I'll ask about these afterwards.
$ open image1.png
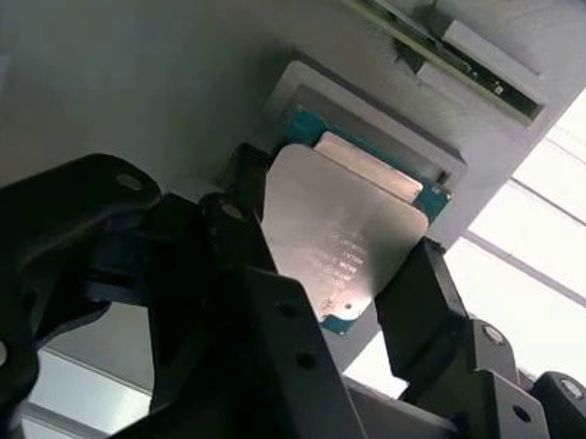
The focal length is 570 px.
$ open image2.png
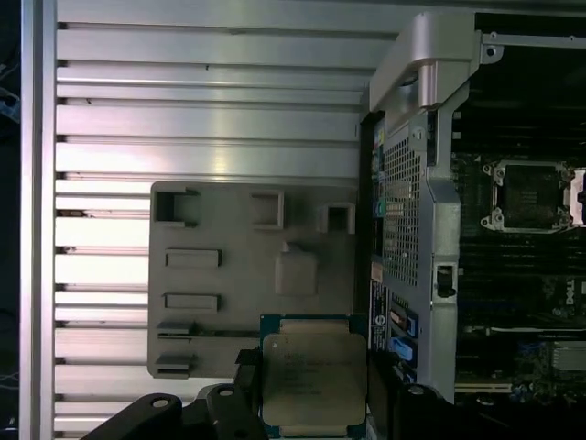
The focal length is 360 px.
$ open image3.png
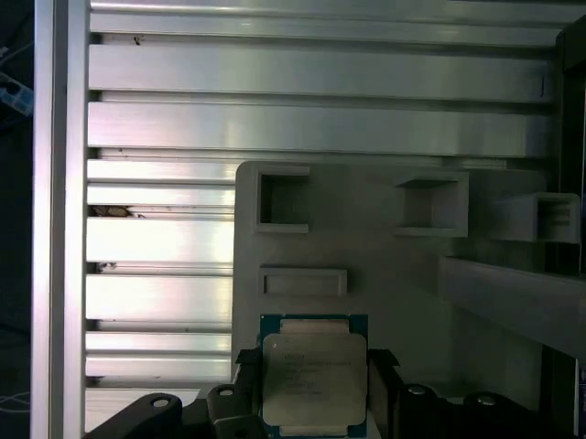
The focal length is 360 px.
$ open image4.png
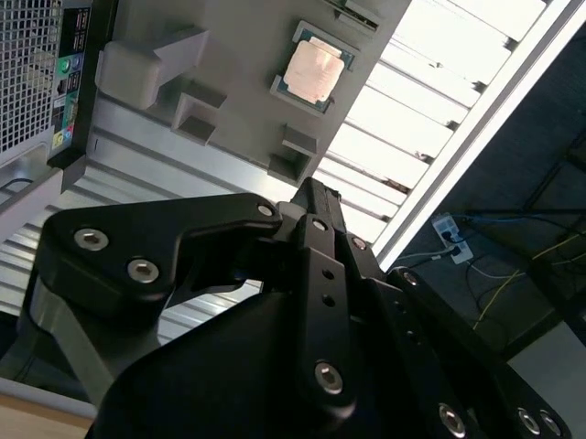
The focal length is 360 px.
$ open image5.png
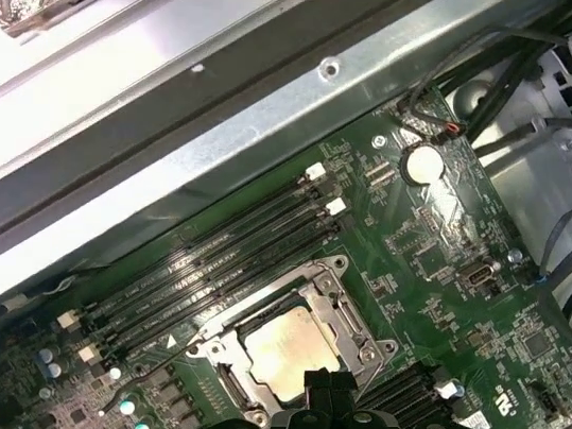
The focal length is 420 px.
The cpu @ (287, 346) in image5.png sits 228 mm from the camera.
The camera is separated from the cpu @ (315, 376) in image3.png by 140 mm.
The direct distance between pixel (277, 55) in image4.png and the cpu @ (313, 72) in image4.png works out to 37 mm.
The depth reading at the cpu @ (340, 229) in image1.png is 141 mm.
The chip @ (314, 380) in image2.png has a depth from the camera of 143 mm.
